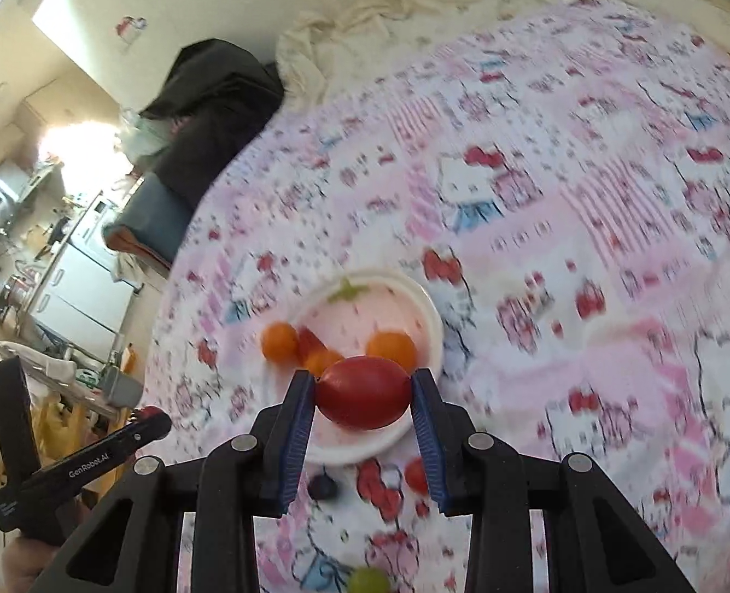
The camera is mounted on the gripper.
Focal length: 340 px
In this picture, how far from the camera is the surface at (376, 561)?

199 millimetres from the camera.

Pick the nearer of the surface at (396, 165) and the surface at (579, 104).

The surface at (579, 104) sits closer.

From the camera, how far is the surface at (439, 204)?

Roughly 356 millimetres.

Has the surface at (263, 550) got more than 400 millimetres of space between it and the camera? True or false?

false

